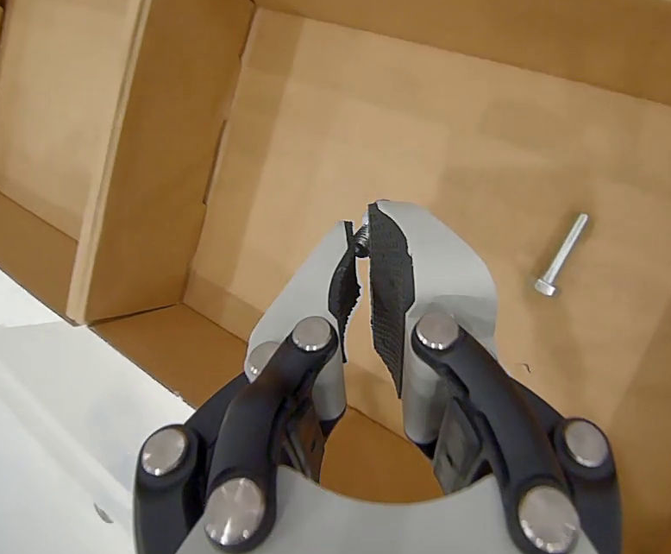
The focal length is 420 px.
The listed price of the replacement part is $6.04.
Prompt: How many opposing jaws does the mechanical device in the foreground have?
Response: Two

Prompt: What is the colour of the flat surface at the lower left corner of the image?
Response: White

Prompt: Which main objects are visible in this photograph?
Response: Robotic gripper, cardboard box, metal bolt

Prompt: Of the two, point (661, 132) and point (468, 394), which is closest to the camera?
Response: point (468, 394)

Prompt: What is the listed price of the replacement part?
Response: $6.04

